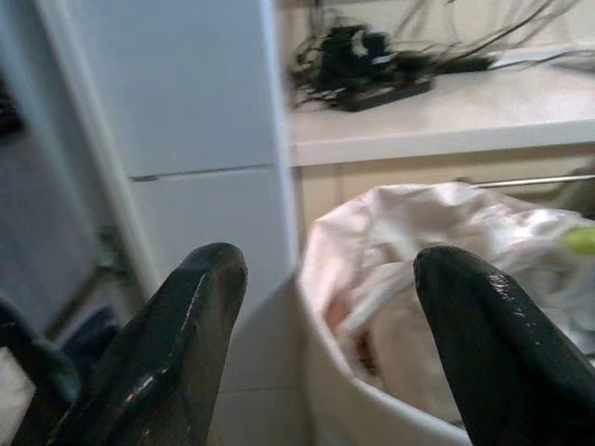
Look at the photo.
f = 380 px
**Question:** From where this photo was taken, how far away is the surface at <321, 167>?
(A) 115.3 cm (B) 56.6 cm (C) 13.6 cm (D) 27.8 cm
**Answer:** (B)

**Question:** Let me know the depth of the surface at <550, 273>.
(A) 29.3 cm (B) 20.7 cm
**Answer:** (A)

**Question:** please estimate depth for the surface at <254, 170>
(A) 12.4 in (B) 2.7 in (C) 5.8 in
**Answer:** (A)

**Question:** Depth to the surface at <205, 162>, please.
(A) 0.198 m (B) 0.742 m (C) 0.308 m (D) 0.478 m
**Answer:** (C)

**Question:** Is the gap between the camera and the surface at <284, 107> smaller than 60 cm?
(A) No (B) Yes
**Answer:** (B)

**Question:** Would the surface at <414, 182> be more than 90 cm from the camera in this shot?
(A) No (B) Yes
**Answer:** (A)

